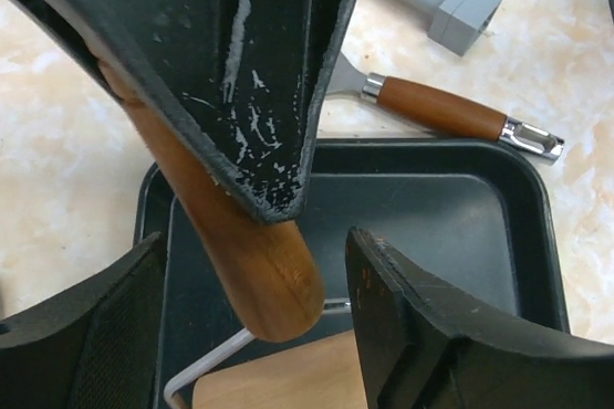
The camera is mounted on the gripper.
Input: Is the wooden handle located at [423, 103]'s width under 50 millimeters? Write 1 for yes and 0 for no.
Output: 1
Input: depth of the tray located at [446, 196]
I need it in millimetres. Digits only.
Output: 302
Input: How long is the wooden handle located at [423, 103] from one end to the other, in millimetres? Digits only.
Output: 76
